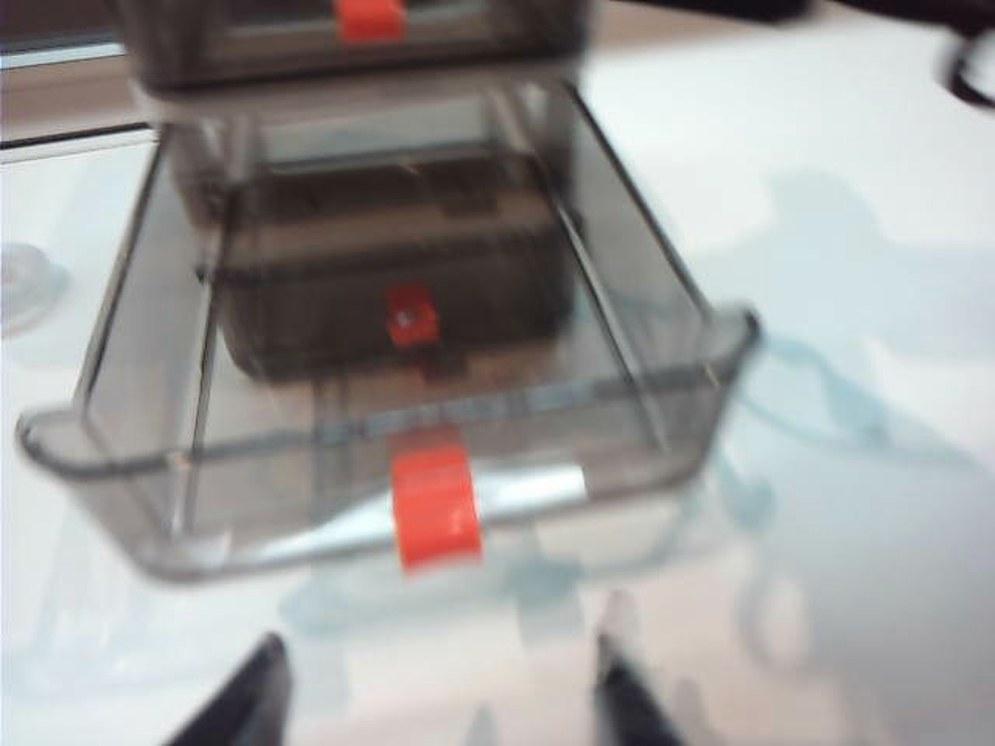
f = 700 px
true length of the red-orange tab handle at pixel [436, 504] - 21 millimeters
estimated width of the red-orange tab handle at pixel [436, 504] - 15 millimeters
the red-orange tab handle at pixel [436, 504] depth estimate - 127 millimeters
